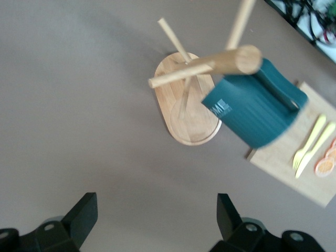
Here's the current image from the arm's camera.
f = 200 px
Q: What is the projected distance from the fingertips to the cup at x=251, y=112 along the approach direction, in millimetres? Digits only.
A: 79
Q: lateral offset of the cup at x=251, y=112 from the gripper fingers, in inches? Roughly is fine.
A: right 4
